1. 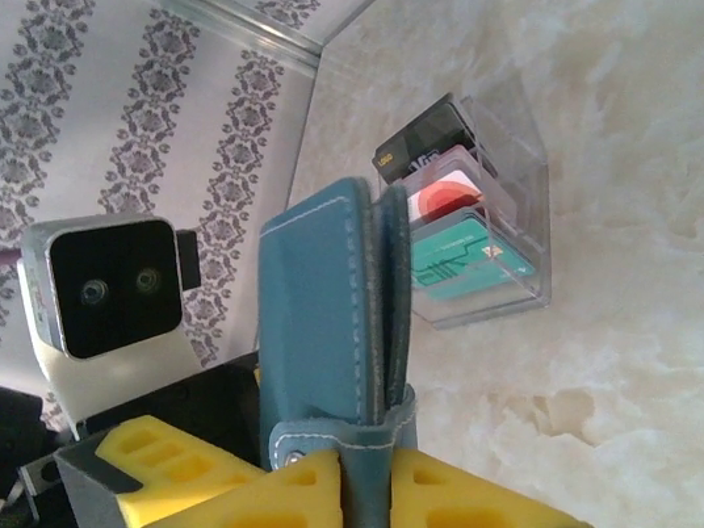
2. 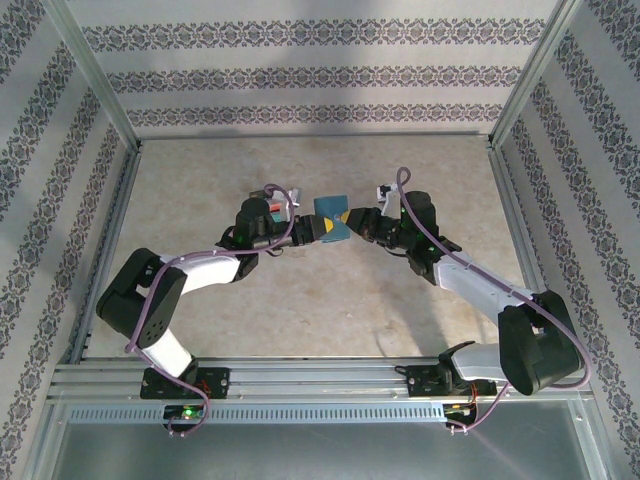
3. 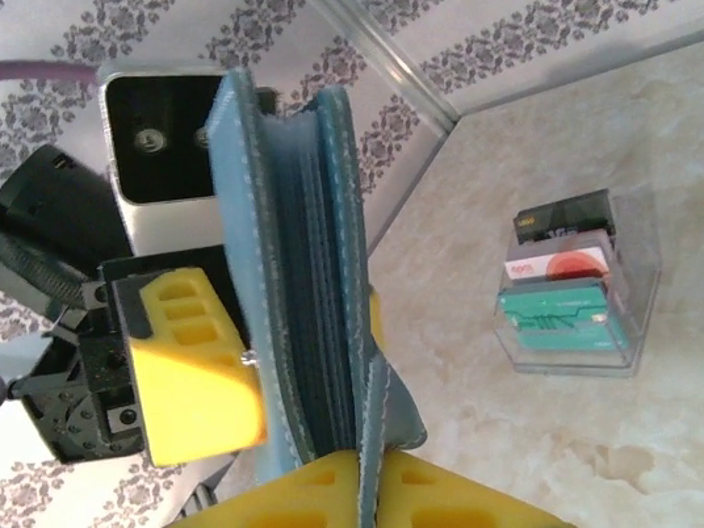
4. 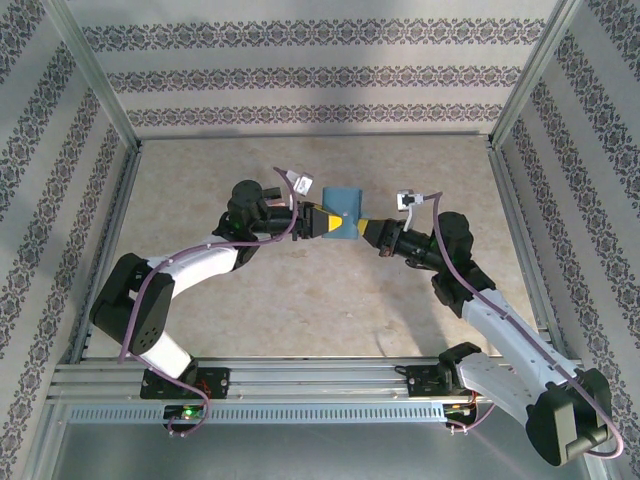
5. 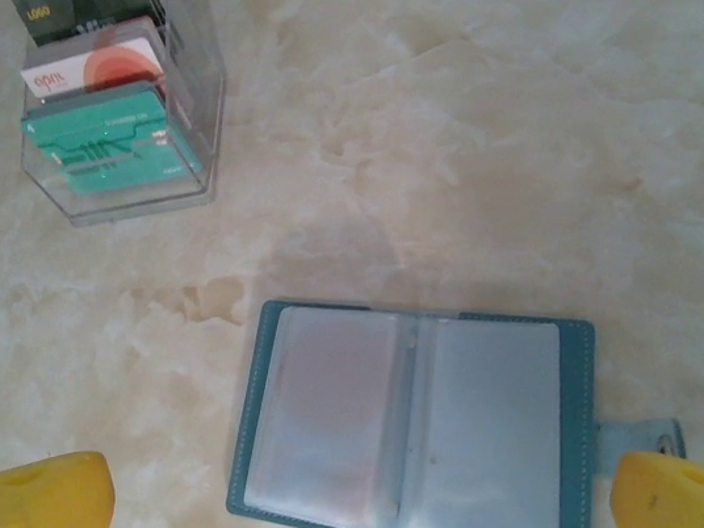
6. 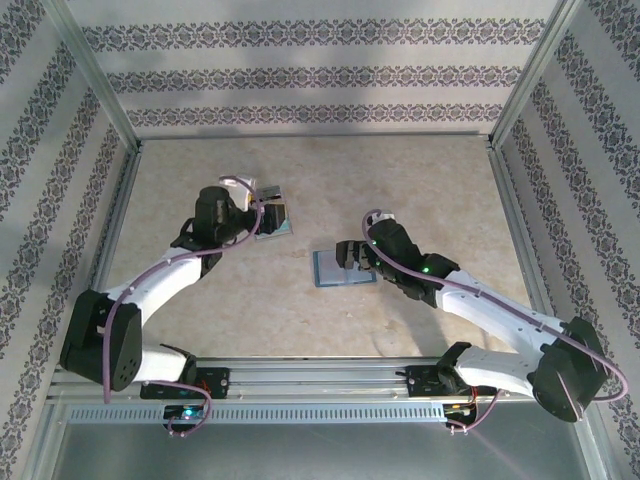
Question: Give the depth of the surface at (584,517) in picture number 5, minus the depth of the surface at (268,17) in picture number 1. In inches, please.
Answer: -22.9 inches.

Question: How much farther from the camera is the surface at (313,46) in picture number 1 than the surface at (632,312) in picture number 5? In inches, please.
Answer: 23.1 inches.

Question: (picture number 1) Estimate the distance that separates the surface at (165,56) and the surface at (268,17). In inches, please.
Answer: ~6.3 inches.

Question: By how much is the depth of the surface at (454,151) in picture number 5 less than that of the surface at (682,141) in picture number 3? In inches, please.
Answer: 7.1 inches.

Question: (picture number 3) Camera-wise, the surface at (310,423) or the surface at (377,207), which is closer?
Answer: The surface at (310,423).

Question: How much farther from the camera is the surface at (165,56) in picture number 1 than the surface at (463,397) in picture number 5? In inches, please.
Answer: 20.5 inches.

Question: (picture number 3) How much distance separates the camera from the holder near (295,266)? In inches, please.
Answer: ~3.9 inches.

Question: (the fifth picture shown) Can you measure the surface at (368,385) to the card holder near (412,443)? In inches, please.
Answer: ~1.3 inches.

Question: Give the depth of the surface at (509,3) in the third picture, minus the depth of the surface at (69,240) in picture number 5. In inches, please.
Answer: 12.6 inches.

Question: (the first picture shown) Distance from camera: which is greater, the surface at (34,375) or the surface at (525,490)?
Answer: The surface at (34,375).

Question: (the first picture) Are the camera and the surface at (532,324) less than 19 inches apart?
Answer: Yep.

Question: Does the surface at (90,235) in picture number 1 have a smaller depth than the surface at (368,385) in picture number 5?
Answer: Yep.

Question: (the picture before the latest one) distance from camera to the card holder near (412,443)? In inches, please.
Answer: ~8.6 inches.

